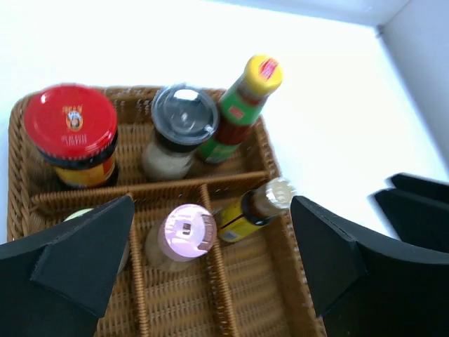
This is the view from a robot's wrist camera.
[request] Sideways, where's the red-lidded dark jar @ (69, 119) compared to the fingertips?
[reply] Left: 0.113m
[request] What's the along-axis gap between the gripper tips and the red-lidded dark jar @ (69, 119)?
[reply] 0.085m
